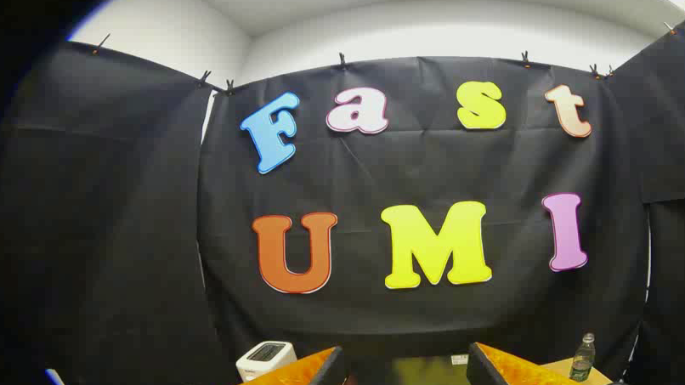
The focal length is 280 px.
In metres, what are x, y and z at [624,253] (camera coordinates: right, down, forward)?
(0.898, 0.185, 0.496)

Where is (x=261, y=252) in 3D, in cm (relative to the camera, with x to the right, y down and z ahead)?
(-28.1, 21.6, 86.8)

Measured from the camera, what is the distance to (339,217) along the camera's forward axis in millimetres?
842

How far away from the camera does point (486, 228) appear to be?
0.728 metres

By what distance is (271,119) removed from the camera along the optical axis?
3.298 ft

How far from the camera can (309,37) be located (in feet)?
3.781

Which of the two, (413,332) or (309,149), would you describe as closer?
(413,332)

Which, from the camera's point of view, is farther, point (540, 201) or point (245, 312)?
point (245, 312)

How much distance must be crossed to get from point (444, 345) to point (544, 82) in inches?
46.88

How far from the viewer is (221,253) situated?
0.897 meters

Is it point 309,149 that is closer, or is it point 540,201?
point 540,201

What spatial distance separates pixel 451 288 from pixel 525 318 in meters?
0.273

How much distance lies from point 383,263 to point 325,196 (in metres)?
0.300

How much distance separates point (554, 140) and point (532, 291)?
0.608 m

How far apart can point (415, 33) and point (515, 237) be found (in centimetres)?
107.6

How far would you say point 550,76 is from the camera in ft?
2.628

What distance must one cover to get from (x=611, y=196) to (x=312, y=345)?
1.175 metres

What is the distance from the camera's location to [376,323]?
0.714 metres

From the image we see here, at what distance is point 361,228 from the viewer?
32.18 inches

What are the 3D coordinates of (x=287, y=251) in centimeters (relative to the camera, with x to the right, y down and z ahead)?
(-18.3, 20.7, 85.0)

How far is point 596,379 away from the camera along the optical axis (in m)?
0.290
